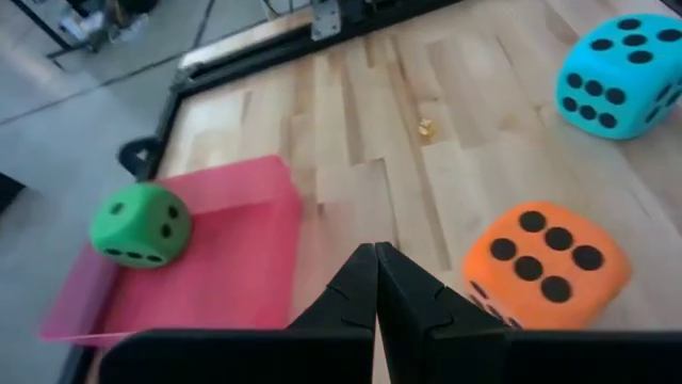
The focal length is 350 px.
1. Putting the bright green die @ (141, 230) and the orange die @ (548, 271) in a lunchbox without changing their sideways order in the image, on which side does the bright green die @ (141, 230) end up: left or right?
left
2. If the bright green die @ (141, 230) and the orange die @ (548, 271) are sorted by x with reverse=False, which ends up last, the orange die @ (548, 271) or the bright green die @ (141, 230)?
the orange die
3. If a depth cutoff kept only the closer of the orange die @ (548, 271) and the bright green die @ (141, 230), would the orange die @ (548, 271) be cut out?
no
